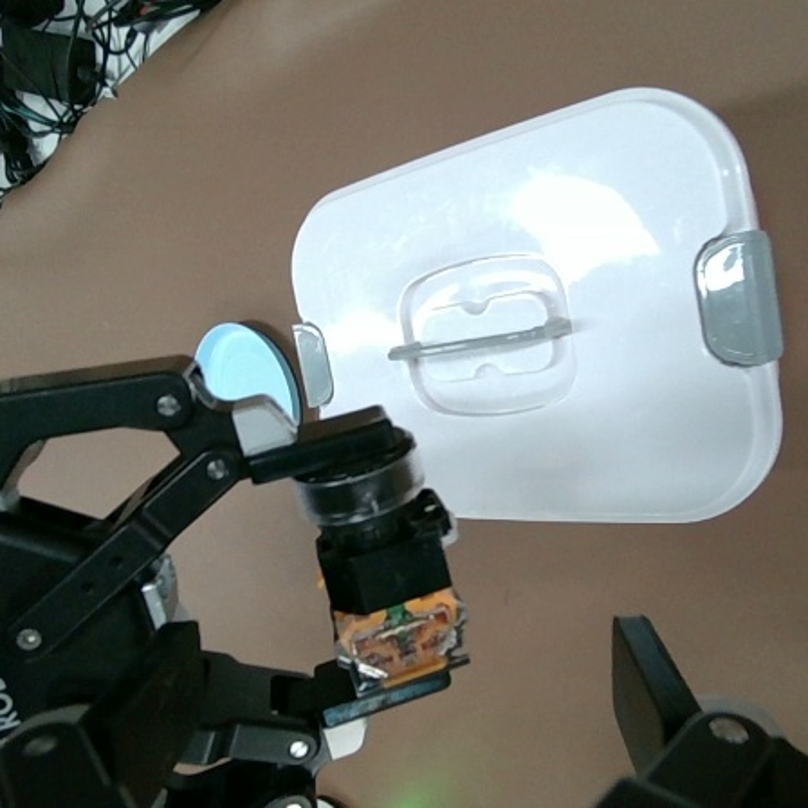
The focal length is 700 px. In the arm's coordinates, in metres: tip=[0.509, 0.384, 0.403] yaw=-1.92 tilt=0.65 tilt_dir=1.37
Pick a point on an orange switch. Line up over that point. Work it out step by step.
Orange switch: pixel (392, 615)
Spot straight below the gripper: (719, 408)
Gap right in the image: about -0.038 m
Gap up in the image: about -0.027 m
Image right, in the arm's axes = (cos(yaw), sin(yaw)) = (cos(-1.92), sin(-1.92)) = (-0.342, -0.940)
Image up, in the arm's axes = (-sin(yaw), cos(yaw)) = (0.940, -0.342)
Move = gap right * image right + gap up * image up = -0.038 * (-0.342, -0.940) + (-0.027) * (0.940, -0.342) = (-0.012, 0.045) m
New position = tip + move = (0.509, 0.384) + (-0.012, 0.045) = (0.497, 0.429) m
Length of the move = sqrt((-0.012)^2 + 0.045^2) = 0.047 m
Lined up already (within 0.02 m)? 0.047 >= 0.02, so no
